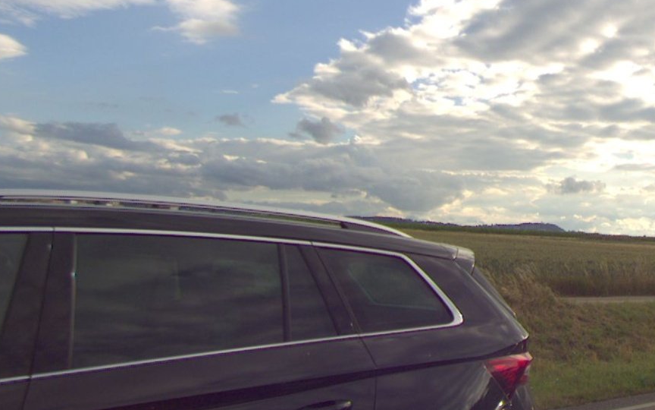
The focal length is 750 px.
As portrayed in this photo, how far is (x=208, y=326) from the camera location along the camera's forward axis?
8.94 ft

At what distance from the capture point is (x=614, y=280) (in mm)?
20200

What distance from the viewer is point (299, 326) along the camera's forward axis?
107 inches

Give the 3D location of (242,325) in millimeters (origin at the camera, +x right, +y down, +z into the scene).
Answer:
(-277, 391, 2618)

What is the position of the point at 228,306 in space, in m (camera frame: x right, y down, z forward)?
(-0.32, 0.33, 2.60)

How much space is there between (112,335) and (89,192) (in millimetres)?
433

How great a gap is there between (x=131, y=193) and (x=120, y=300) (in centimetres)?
33

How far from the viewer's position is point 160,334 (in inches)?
105

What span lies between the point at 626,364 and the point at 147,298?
9.65 meters

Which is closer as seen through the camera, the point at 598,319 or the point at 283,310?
the point at 283,310

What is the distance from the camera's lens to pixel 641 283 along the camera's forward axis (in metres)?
20.5

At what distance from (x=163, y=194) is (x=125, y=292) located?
0.35 metres

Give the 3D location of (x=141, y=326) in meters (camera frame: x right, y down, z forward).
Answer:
(-0.57, 0.37, 2.51)

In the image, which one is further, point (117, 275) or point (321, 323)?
point (321, 323)

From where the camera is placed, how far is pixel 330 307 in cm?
270

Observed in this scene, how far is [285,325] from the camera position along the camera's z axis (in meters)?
2.67

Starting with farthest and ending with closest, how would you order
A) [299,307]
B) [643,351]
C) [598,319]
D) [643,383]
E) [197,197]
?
[598,319] > [643,351] > [643,383] > [197,197] > [299,307]

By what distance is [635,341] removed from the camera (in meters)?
13.0

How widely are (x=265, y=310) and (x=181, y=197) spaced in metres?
0.47

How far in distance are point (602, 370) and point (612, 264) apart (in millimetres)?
13926

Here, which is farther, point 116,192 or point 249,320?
point 249,320

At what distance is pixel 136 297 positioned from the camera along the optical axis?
251cm

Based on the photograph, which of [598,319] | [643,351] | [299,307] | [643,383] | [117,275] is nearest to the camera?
[117,275]
